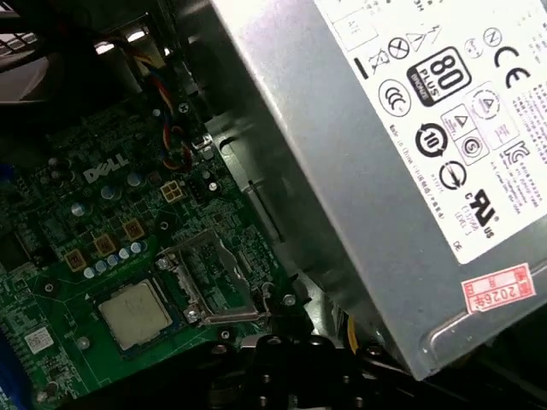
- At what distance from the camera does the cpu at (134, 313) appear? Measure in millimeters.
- I'd say 194 millimetres.
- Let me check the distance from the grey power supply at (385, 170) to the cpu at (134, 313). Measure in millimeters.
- Approximately 176 millimetres.
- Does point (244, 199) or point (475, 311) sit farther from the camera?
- Looks like point (244, 199).
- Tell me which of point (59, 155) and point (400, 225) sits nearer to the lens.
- Point (400, 225), by the look of it.
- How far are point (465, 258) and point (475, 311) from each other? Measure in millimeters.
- Straight line: 11 millimetres.
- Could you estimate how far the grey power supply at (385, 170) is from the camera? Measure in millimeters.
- Maybe 67 millimetres.
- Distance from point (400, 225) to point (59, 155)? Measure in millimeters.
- Just about 202 millimetres.
